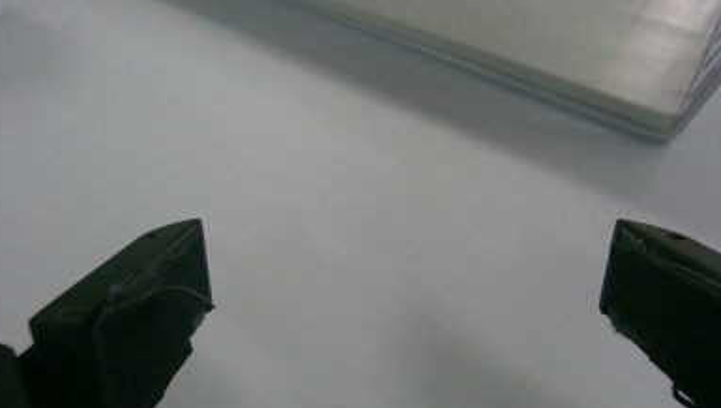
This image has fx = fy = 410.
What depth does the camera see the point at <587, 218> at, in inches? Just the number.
6.5
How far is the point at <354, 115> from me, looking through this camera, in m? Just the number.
0.211
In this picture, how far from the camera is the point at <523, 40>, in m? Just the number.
0.211
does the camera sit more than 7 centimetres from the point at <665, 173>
yes
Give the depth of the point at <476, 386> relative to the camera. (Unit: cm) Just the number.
13.4
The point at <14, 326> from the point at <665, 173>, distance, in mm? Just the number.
279
